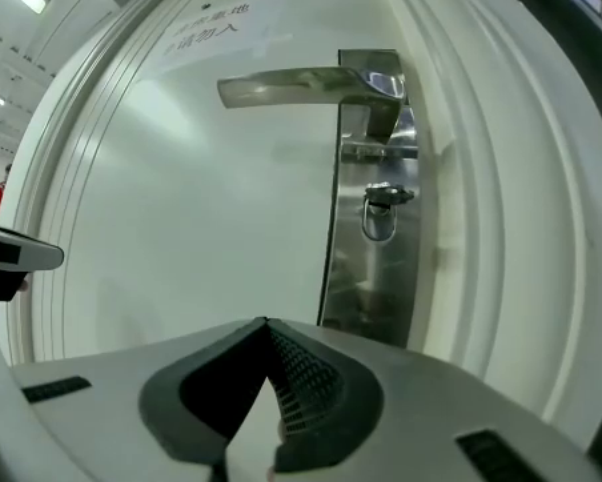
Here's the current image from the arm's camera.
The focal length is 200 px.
distance camera the lever at <292, 89>
about 4.6 inches
I'd like the distance from the camera to the plate at <372, 248>.
about 6.0 inches
what depth is point <280, 304> at
about 6.5 inches
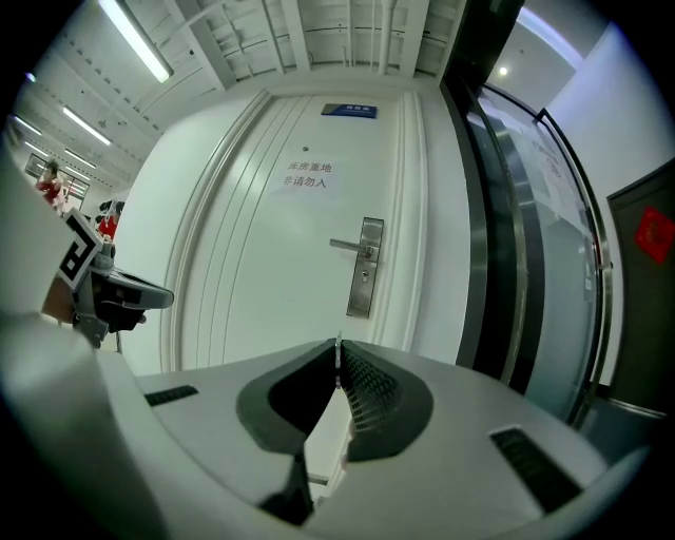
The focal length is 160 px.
distance camera the thin silver key at <339, 350>
about 3.9 inches
I'd like the distance from the camera to the lock plate at <365, 266>.
about 20.2 inches
what depth is point <390, 146> at
about 24.2 inches
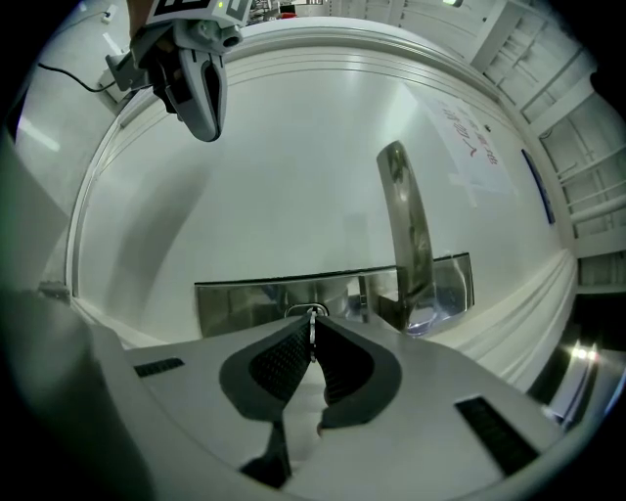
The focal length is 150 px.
distance camera the lock plate at <245, 304>
about 5.4 inches
I'd like the distance from the camera to the lever handle at <406, 226>.
about 3.3 inches
what depth is point <310, 383> at
about 4.3 inches
